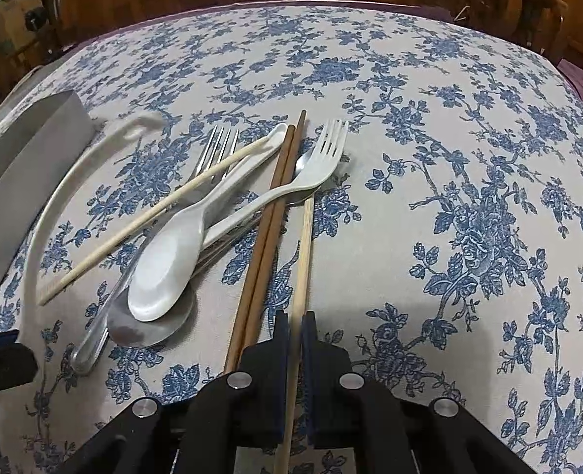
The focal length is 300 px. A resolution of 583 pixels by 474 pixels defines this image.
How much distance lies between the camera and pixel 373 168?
7.27 inches

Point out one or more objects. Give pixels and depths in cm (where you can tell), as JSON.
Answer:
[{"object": "white plastic fork", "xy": [321, 156], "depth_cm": 18.4}, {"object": "floral tablecloth", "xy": [468, 160], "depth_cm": 18.4}, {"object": "white plastic spoon", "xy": [168, 264], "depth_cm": 13.6}, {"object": "metal spoon", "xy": [148, 328], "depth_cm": 13.3}, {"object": "thin pale utensil", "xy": [49, 205]}, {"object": "pale bamboo chopstick", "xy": [304, 253], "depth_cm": 15.4}]

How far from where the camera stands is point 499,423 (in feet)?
0.313

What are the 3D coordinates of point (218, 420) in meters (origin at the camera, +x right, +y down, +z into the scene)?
(-0.018, 0.044, 0.062)

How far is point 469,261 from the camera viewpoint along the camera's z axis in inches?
5.64

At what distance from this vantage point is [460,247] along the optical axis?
148 mm

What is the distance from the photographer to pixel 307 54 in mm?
294

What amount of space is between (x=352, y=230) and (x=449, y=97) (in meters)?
0.182

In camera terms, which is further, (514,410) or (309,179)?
(309,179)

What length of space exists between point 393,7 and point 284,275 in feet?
3.348

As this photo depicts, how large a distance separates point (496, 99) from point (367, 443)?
31.8 cm

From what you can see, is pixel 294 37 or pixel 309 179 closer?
pixel 309 179

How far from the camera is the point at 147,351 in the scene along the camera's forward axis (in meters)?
0.133

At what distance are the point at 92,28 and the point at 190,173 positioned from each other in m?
1.783

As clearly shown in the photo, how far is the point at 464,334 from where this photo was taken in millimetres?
123

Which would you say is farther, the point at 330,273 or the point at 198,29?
the point at 198,29

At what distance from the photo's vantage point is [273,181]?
17.8 centimetres

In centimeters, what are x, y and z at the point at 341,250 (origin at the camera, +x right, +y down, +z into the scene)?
(2.6, 0.7, 15.5)
